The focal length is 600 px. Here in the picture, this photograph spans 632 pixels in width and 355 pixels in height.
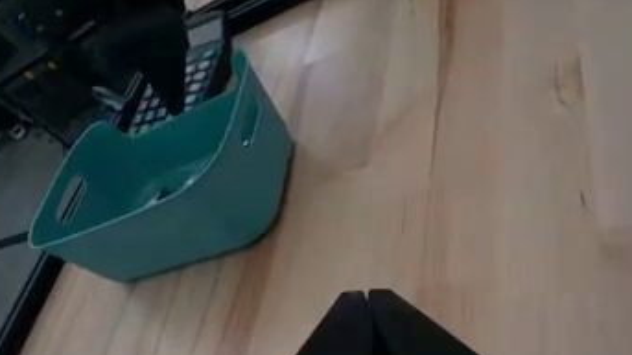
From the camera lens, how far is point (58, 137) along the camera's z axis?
3102mm

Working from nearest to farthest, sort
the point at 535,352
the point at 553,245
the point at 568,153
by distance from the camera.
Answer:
the point at 535,352 < the point at 553,245 < the point at 568,153

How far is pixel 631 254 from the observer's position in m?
0.269

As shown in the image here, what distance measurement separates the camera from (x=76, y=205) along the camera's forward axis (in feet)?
1.700

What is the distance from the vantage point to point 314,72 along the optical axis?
1.755 feet

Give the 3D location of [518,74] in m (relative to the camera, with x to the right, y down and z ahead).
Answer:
(0.128, -0.065, 0.385)

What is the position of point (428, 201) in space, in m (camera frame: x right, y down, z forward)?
(0.067, 0.015, 0.359)

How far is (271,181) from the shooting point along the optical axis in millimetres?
428

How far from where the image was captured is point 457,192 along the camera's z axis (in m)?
0.351

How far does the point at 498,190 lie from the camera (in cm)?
33.5

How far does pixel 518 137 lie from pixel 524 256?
0.274 ft

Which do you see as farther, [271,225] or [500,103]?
[271,225]

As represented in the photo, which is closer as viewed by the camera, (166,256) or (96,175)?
(166,256)

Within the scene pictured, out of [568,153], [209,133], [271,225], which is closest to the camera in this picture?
[568,153]

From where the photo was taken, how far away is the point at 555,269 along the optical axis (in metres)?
0.284

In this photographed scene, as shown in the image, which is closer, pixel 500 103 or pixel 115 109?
pixel 500 103

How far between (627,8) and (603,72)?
54 millimetres

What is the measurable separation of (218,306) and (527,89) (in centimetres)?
24.6

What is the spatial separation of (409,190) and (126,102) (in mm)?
429

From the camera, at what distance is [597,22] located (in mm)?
376

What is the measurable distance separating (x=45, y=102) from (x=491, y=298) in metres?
3.018

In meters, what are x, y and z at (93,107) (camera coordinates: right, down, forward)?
(-1.077, -0.335, 2.878)

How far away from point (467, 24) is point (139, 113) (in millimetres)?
374
